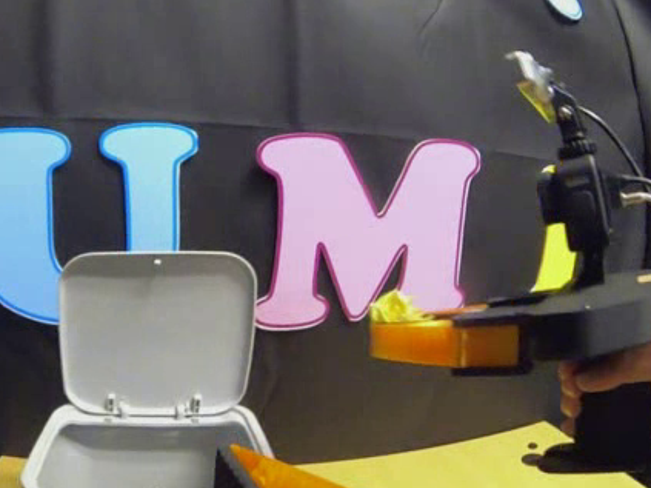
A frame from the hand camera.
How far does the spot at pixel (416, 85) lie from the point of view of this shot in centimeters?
74.8 cm.

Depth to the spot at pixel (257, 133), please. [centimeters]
67.9 cm.

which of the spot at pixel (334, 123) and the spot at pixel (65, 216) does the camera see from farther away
The spot at pixel (334, 123).

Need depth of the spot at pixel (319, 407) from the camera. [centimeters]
79.6 cm.

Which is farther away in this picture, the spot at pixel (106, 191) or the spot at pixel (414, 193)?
The spot at pixel (414, 193).

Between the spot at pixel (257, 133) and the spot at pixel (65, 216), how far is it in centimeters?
30.3 cm.

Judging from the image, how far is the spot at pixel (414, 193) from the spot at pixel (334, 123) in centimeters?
17.1 cm.

